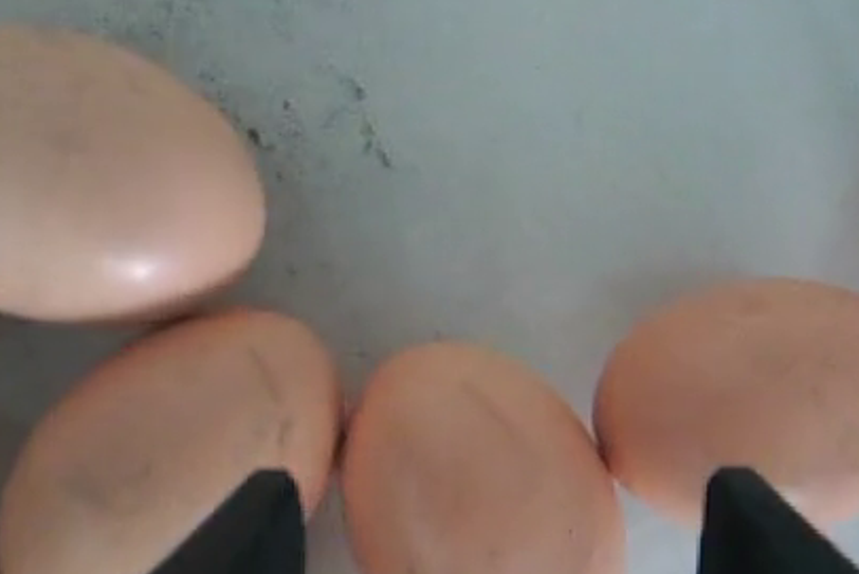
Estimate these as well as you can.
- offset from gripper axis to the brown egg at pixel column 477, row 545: 5 mm left, then 22 mm down
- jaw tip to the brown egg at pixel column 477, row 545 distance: 38 mm
